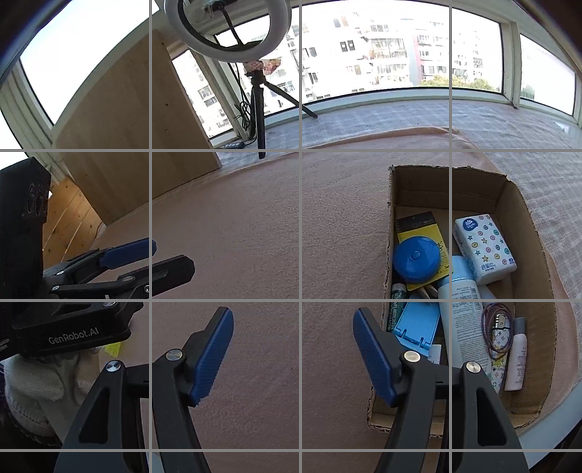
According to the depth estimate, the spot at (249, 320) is 25 cm from the camera.
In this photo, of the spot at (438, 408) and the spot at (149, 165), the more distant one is the spot at (149, 165).
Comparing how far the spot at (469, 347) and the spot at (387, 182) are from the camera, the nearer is the spot at (469, 347).
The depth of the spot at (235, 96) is 45 cm.
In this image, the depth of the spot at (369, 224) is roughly 27 cm.
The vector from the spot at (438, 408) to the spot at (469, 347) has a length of 6 cm.
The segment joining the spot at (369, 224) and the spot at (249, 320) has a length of 19 cm.
